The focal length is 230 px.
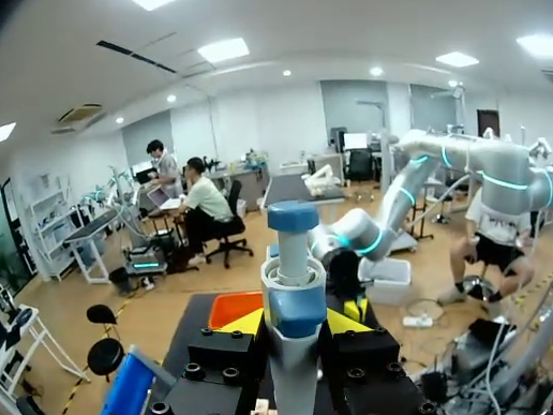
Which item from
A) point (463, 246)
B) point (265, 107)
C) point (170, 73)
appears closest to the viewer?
point (463, 246)

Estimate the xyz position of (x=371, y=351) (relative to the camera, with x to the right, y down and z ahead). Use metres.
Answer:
(0.034, 0.053, 0.066)

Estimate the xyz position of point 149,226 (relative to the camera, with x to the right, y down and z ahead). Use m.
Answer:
(-2.522, 0.335, 4.004)

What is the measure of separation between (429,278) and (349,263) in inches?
72.93

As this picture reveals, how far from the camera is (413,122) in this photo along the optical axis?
4.914 m

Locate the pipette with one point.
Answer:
(294, 268)

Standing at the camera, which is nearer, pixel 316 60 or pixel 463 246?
pixel 463 246

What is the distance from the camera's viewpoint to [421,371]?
87.3 centimetres

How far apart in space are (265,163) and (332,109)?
2.207m

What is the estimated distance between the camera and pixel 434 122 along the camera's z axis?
189.86 inches

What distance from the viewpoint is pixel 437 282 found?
5.350ft

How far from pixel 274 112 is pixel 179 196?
327.6cm

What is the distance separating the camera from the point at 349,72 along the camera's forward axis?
4046 millimetres

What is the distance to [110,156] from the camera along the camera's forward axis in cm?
479.4

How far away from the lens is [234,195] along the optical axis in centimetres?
256.8

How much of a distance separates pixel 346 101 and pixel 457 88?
8.775ft

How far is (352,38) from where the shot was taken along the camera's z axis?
7.883 ft

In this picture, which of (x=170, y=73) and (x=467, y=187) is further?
(x=467, y=187)
